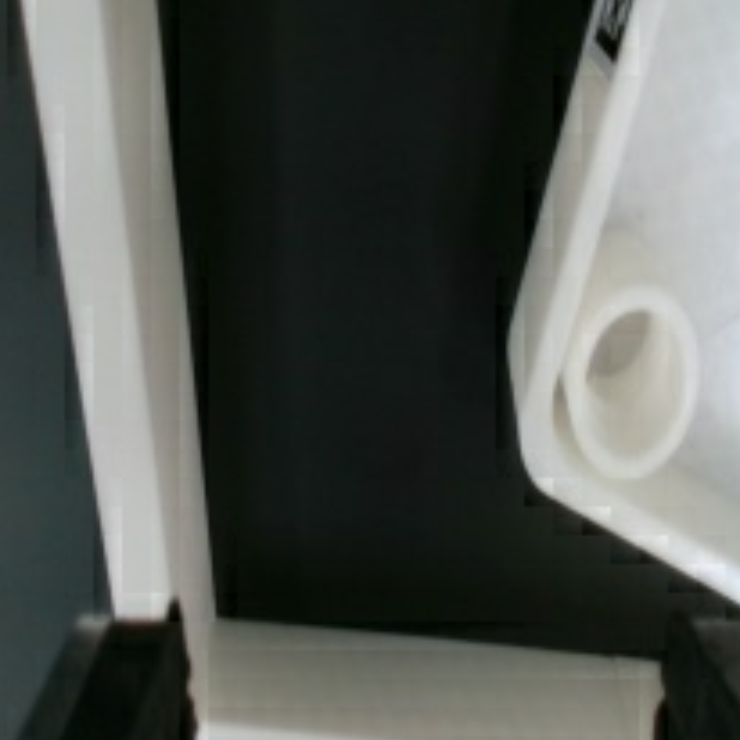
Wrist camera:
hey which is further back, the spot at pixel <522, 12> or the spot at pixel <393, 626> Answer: The spot at pixel <393, 626>.
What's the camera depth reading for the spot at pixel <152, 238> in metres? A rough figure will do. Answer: 0.17 meters.
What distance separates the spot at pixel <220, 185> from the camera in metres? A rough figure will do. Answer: 0.18 meters.
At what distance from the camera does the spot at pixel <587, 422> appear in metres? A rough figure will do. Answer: 0.16 meters.
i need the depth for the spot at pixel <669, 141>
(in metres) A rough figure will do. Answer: 0.16 meters.
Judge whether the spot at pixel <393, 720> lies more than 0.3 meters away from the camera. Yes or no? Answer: No.
